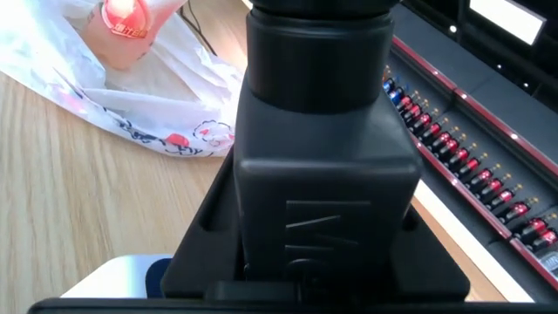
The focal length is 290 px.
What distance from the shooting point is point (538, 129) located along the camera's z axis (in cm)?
172.4

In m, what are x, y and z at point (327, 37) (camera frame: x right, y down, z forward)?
(0.010, -0.025, 0.057)

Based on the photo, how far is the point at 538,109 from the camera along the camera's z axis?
5.887 ft

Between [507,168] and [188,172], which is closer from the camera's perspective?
[188,172]

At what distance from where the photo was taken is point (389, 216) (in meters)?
0.062

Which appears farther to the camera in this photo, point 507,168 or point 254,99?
point 507,168

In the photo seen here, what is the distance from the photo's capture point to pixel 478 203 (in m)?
1.741

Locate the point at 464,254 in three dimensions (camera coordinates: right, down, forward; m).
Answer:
(0.212, 0.108, 0.317)

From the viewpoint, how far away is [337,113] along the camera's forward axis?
2.60 inches

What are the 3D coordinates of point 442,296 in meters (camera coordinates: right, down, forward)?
(0.038, 0.032, 0.064)

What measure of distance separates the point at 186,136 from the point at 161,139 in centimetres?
3.0

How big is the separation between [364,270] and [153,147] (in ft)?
0.800

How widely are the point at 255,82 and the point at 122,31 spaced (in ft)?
1.023

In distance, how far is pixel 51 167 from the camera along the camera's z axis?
0.190 m

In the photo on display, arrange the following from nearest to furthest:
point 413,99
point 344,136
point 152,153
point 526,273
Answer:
point 344,136 → point 152,153 → point 526,273 → point 413,99

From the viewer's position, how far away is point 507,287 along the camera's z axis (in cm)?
28.5

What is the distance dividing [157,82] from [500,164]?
6.935 feet

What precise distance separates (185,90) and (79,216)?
10.78 inches

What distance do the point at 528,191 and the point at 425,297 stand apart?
218.3 cm

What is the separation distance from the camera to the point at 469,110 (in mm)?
1922

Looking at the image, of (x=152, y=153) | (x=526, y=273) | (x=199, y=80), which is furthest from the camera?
(x=526, y=273)

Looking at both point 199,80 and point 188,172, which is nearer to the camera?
point 188,172

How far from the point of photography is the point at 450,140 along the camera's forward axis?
193.5cm
